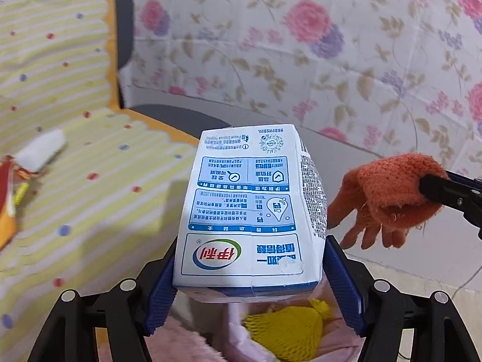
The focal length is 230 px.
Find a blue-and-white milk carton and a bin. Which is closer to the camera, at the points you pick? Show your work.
Blue-and-white milk carton: at (250, 211), depth: about 11.0 cm
Bin: at (252, 361), depth: about 25.9 cm
Depths: 11.0 < 25.9
Answer: blue-and-white milk carton
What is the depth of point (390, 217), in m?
0.137
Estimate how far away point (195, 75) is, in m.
0.606
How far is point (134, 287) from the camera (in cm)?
6.9
